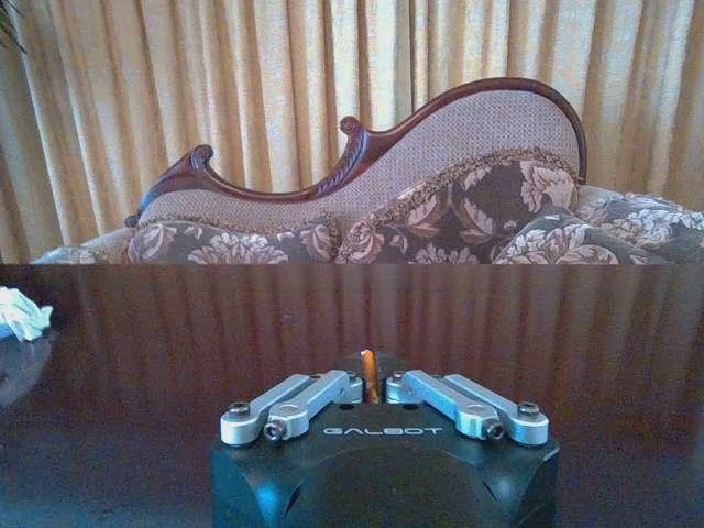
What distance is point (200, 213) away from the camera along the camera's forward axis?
60.24 inches

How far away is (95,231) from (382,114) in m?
1.625

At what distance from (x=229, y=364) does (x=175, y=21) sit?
86.13 inches

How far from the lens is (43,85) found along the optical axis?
2096 mm

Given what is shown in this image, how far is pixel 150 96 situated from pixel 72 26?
1.475 feet

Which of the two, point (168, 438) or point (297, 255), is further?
point (297, 255)

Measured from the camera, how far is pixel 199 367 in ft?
0.836

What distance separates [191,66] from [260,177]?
0.593 m

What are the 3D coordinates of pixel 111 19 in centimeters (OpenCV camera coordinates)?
(-108.8, -114.5, 197.1)

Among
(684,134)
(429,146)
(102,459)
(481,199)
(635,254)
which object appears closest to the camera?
(102,459)

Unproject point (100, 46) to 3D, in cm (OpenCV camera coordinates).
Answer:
(-116.5, -104.2, 201.6)

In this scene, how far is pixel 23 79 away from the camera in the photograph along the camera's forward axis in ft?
6.862

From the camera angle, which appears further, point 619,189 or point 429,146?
point 619,189

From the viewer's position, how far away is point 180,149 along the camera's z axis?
2.132 metres

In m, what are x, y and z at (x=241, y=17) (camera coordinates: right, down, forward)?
(-0.473, -1.119, 1.912)

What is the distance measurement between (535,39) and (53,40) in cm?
220.9

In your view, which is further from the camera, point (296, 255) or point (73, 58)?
point (73, 58)

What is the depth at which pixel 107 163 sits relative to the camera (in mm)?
2190

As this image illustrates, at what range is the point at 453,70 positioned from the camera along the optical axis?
194.0 centimetres

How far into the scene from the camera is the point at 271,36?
192.5 cm

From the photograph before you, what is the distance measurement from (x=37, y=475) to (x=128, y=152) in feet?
7.627

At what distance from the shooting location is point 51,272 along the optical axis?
0.438 meters

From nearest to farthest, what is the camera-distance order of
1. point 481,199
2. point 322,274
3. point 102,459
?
point 102,459
point 322,274
point 481,199
